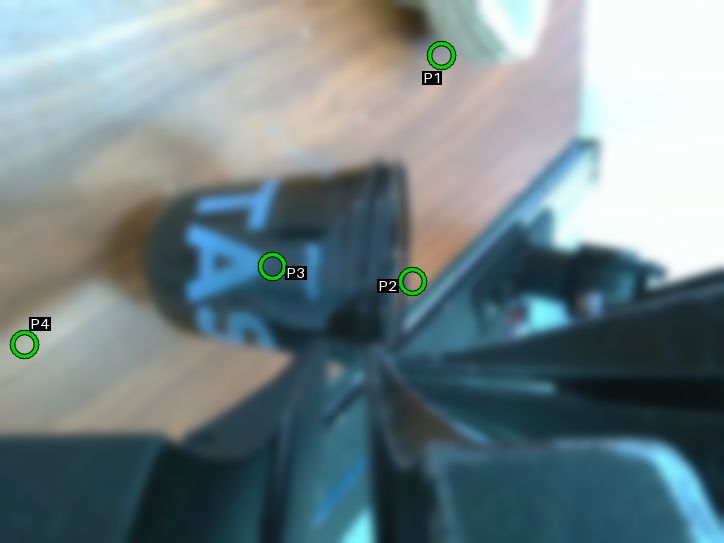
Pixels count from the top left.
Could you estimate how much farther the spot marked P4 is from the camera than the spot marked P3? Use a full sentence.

The depth gap between the spot marked P3 and the farther spot marked P4 is 25 millimeters.

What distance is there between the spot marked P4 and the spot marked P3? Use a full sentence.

Taking depth into account, the spot marked P4 and the spot marked P3 are 113 millimeters apart.

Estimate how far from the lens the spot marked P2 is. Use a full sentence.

In camera coordinates, the spot marked P2 has a depth of 381 millimeters.

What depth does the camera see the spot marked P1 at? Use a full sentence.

The estimated depth of the spot marked P1 from the camera is 343 millimeters.

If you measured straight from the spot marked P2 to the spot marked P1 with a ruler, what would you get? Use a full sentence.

The actual distance between the spot marked P2 and the spot marked P1 is close to 182 millimeters.

